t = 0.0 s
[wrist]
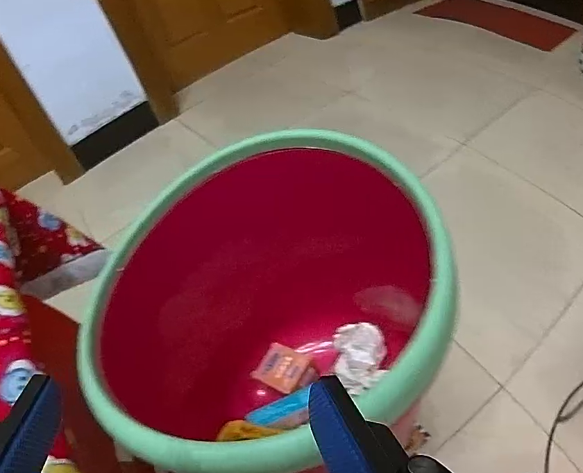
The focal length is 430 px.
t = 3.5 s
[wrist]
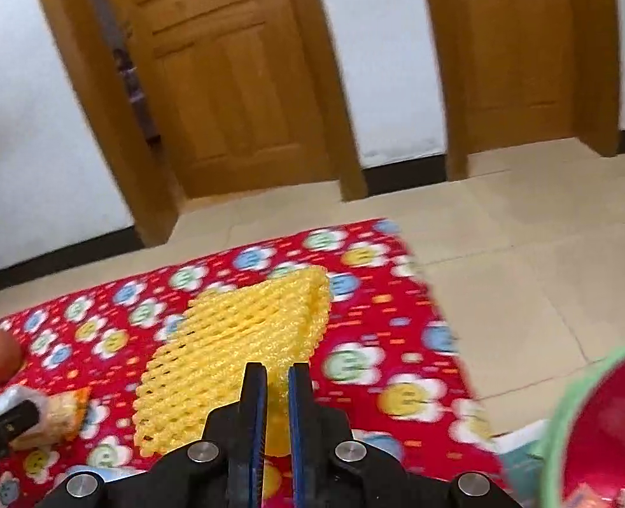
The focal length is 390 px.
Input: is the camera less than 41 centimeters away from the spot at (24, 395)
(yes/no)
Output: yes
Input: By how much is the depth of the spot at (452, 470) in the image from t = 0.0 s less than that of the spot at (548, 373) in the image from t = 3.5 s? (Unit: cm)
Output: 19.7 centimeters
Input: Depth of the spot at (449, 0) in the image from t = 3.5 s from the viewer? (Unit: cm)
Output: about 113.1 centimeters
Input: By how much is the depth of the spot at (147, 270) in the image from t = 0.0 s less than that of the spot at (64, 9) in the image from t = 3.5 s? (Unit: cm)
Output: 69.3 centimeters
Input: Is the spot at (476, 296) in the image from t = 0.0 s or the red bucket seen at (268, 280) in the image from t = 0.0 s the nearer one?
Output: the red bucket seen at (268, 280) in the image from t = 0.0 s
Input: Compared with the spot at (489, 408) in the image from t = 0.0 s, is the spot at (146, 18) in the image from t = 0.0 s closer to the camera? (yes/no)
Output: no
